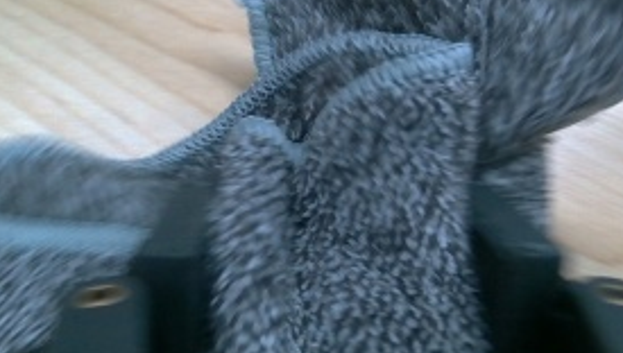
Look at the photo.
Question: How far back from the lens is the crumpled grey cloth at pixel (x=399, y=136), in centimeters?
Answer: 8.5 centimeters

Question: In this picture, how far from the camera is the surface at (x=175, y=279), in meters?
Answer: 0.067 meters

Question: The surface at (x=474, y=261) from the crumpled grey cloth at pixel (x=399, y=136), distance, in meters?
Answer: 0.024 meters

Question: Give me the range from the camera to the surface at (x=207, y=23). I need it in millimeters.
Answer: 153 millimeters

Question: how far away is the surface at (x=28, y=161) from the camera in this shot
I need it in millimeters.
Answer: 97 millimeters

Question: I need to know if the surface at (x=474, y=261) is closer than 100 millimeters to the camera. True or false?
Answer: true

